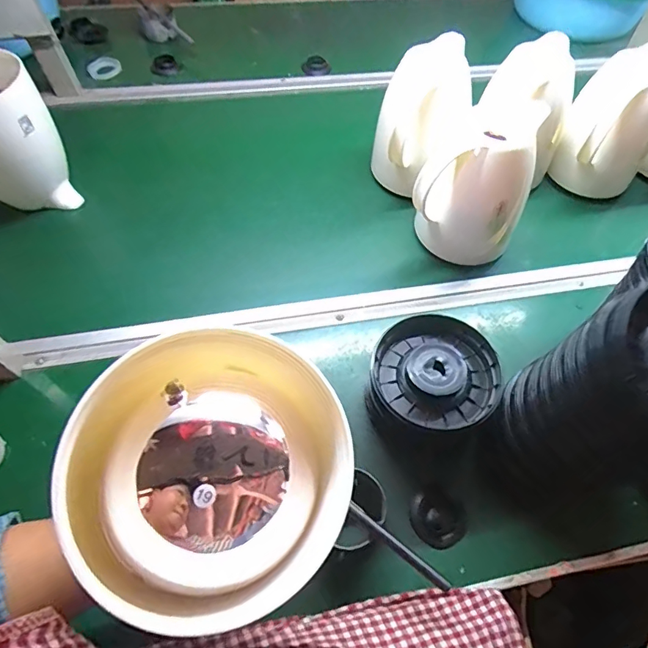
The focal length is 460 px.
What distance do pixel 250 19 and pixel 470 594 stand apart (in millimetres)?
1018

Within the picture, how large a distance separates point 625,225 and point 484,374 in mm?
453

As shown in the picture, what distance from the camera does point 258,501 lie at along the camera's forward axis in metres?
0.305

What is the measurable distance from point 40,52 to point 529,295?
2.704 feet

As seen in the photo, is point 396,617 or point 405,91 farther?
point 405,91

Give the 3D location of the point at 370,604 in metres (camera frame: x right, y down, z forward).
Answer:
(0.046, 0.265, 0.455)

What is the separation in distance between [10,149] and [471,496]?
70.3cm

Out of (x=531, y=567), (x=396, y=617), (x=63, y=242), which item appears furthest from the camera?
(x=63, y=242)

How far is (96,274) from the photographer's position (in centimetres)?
69.7

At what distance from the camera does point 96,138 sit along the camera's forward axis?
72.6cm

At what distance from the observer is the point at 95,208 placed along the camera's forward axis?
27.84 inches

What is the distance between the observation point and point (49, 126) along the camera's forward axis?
616 mm

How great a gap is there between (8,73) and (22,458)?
46.7 centimetres

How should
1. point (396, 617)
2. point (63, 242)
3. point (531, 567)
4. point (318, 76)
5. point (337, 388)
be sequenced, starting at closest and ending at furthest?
1. point (396, 617)
2. point (531, 567)
3. point (337, 388)
4. point (63, 242)
5. point (318, 76)

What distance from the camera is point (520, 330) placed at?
633mm

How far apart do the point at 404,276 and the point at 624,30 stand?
78.9cm

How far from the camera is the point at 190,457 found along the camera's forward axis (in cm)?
29.8

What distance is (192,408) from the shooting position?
0.304 meters

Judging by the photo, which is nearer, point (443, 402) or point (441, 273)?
point (443, 402)

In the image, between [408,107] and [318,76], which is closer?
[408,107]

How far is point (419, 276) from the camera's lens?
687mm

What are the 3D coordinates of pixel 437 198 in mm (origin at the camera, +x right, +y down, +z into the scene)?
(149, -164, 582)

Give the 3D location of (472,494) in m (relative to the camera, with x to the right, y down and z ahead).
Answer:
(0.172, 0.194, 0.531)
